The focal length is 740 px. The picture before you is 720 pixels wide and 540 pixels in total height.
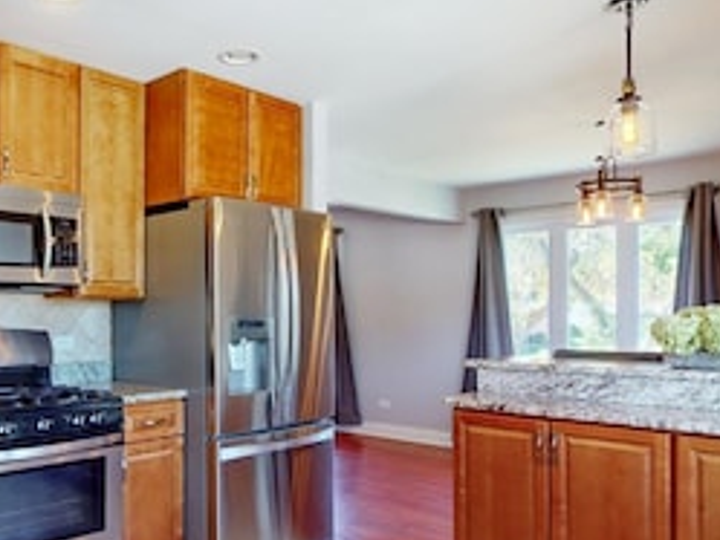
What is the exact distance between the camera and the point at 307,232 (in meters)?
3.79

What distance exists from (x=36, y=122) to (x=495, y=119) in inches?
113

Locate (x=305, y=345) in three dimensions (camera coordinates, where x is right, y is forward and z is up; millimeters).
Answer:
(-300, 3724, -383)

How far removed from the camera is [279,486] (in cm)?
354

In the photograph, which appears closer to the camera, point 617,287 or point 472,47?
point 472,47

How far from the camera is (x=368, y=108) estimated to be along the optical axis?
4453 millimetres

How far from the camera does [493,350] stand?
6991 mm

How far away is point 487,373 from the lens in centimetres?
327

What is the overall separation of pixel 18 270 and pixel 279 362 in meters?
1.29

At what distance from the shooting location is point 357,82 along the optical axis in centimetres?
392

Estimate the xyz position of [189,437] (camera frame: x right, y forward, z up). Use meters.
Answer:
(-0.80, 3.31, -0.78)

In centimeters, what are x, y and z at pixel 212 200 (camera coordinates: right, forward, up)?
(-69, 333, 31)

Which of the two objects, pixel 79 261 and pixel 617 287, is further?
pixel 617 287

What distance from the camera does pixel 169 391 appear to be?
329cm

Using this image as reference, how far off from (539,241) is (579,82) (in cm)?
312

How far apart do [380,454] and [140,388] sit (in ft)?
12.4

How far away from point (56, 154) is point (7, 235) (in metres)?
0.46

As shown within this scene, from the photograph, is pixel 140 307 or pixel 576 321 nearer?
pixel 140 307

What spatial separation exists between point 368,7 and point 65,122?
1.43 m

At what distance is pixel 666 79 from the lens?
4190mm

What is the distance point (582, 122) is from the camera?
503cm

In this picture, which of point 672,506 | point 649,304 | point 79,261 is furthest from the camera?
point 649,304

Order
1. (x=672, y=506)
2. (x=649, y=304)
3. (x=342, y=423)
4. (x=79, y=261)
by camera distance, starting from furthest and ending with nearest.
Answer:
(x=342, y=423), (x=649, y=304), (x=79, y=261), (x=672, y=506)
